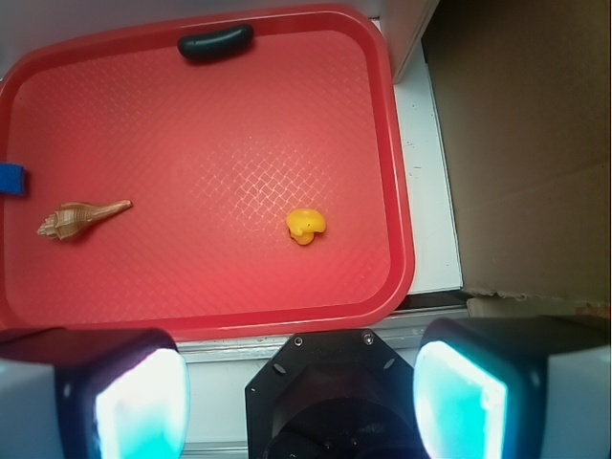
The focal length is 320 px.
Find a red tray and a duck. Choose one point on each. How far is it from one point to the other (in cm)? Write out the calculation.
Red tray: pixel (192, 115), depth ≈ 30.7 cm
Duck: pixel (306, 227), depth ≈ 28.1 cm
Offset in the image plane ≈ 15.7 cm
Depth offset = 30.7 - 28.1 = 2.6 cm
Total distance = sqrt(offset in the image plane^2 + depth offset^2) = sqrt(15.7^2 + 2.6^2) = 15.9 cm
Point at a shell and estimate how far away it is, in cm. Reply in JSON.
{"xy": [81, 218], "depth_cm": 28.6}
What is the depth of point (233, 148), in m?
0.30
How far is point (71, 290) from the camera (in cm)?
29.2
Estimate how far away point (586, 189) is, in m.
0.15
